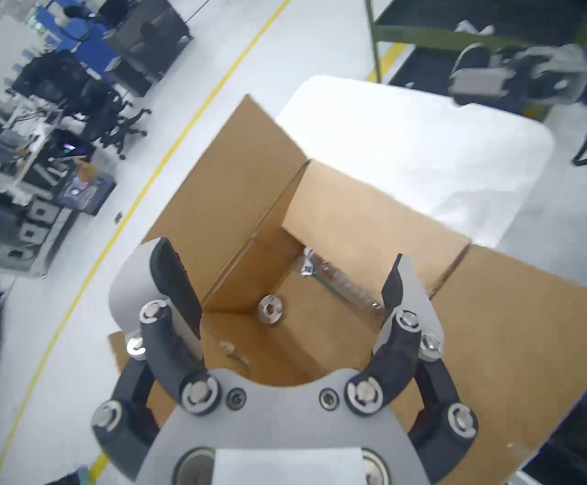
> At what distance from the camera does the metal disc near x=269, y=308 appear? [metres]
roughly 0.47 m
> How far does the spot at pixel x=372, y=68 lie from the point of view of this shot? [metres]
roughly 1.35 m
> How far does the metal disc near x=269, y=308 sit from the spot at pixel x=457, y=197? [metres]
roughly 0.41 m
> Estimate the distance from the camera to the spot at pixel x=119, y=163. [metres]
roughly 2.53 m
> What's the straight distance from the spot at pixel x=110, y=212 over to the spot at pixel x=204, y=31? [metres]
roughly 2.63 m
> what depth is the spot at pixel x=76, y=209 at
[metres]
roughly 2.27 m
